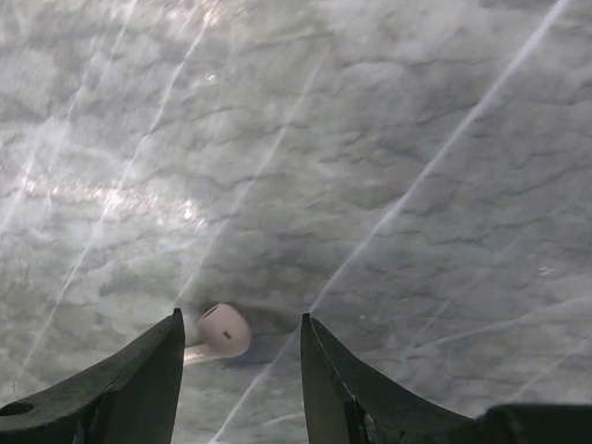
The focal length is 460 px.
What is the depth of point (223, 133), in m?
0.136
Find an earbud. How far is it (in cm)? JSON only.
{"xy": [223, 326], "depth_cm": 15.1}
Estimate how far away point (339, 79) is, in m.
0.126
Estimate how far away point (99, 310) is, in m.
0.165
